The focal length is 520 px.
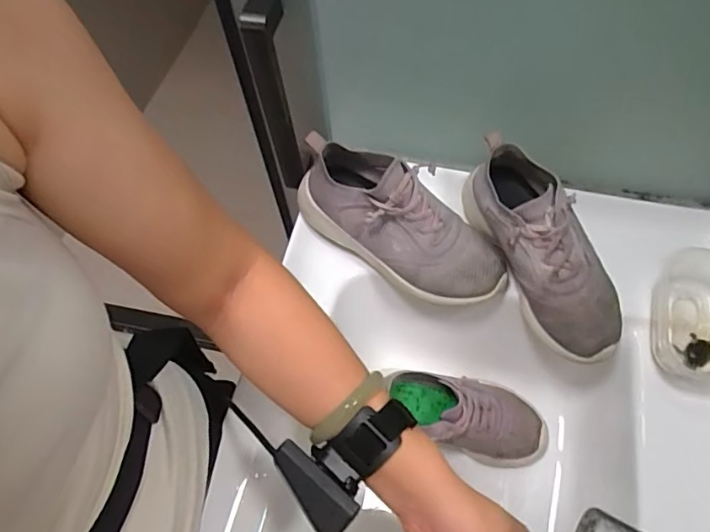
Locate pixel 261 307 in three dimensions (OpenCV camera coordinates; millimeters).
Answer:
(-62, 28, 353)

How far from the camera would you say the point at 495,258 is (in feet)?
1.669

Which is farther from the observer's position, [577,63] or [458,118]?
[458,118]

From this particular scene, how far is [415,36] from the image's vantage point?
54.0cm

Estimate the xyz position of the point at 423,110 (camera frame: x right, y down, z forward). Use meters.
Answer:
(0.090, -0.204, 0.673)

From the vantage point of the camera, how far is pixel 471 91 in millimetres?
617

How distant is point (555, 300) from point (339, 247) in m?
0.227

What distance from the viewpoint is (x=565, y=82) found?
0.566m

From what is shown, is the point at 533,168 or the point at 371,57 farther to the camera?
the point at 371,57

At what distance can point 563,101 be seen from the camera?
60.1 cm

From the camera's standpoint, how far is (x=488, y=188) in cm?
48.3

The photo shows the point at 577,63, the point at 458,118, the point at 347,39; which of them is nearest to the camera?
the point at 577,63

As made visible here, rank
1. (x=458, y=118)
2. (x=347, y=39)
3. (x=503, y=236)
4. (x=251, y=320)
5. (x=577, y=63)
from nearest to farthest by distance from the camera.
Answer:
(x=251, y=320) → (x=503, y=236) → (x=577, y=63) → (x=347, y=39) → (x=458, y=118)

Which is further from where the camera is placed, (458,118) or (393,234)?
(458,118)

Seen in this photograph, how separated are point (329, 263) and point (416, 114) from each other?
25.5 cm

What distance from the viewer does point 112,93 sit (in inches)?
9.99

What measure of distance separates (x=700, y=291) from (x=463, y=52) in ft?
1.159

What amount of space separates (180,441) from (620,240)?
513 mm

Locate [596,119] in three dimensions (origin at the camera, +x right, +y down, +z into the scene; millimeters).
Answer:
(300, -182, 618)

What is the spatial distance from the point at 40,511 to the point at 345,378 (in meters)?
0.178

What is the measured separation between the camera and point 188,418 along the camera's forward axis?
0.408 meters

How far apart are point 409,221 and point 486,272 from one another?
0.091 meters

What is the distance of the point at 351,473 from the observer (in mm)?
357
